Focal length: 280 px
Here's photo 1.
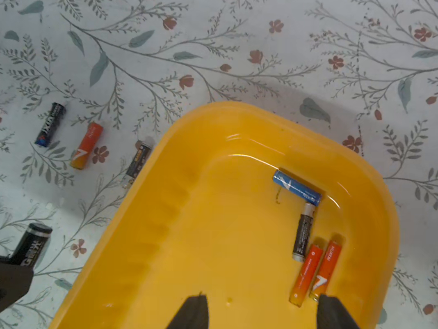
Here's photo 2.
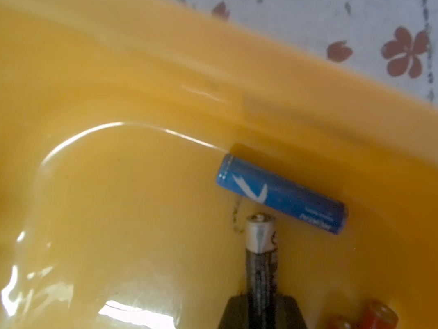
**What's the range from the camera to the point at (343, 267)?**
Around 9.3cm

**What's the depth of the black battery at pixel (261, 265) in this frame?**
Around 8.7cm

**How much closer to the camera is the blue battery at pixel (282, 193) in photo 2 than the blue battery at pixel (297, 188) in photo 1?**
13.9cm

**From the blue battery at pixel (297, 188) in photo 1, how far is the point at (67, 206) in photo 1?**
Around 21.3cm

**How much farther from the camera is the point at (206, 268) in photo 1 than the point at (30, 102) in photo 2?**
14.1cm

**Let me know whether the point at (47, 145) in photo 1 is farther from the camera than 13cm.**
Yes

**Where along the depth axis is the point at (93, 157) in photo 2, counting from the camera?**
Around 10.1cm

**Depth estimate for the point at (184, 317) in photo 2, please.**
Around 10.6cm

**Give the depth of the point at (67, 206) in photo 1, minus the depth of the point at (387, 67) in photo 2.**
19.4cm

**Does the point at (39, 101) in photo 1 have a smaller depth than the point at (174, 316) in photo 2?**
No

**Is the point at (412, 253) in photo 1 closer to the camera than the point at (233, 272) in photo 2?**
No

